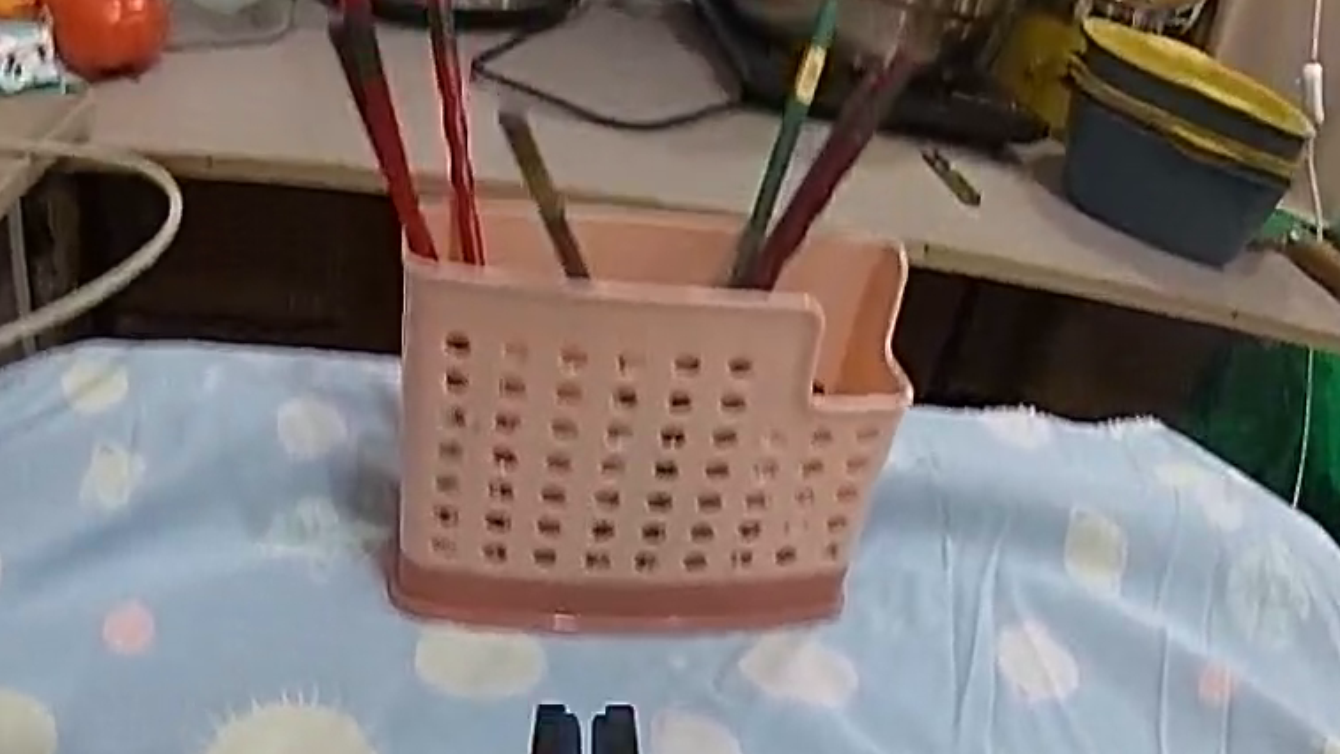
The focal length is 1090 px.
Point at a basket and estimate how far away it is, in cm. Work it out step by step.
Pixel: (638, 448)
Edges: (403, 407), (892, 437)
Size in pixels = sqrt((892 - 403)^2 + (437 - 407)^2) = 490 px
Physical size ≈ 18.0 cm
Distance = focal length * physical size / size in pixels = 1090 * 18.0 / 490 = 40.0 cm
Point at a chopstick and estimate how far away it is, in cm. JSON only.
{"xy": [461, 146], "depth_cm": 37.5}
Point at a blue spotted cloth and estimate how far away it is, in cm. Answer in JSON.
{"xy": [137, 737], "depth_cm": 34.2}
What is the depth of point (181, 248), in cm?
80.4
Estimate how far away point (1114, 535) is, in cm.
47.9
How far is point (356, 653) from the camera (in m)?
0.391
